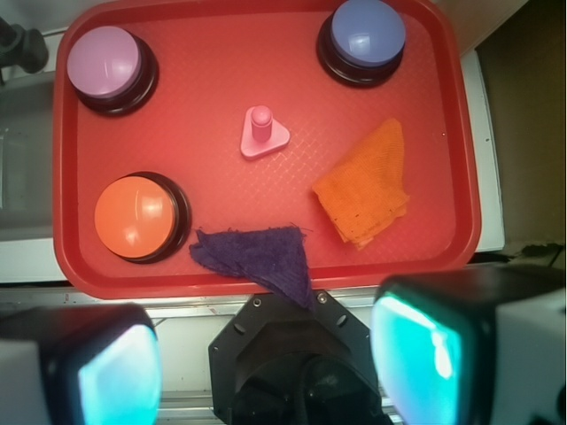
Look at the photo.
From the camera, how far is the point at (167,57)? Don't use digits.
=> two hundred ninety-one millimetres
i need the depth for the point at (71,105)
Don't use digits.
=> two hundred eighty millimetres
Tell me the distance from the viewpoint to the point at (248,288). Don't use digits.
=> two hundred seventy-two millimetres
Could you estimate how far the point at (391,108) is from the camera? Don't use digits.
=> two hundred ninety-four millimetres
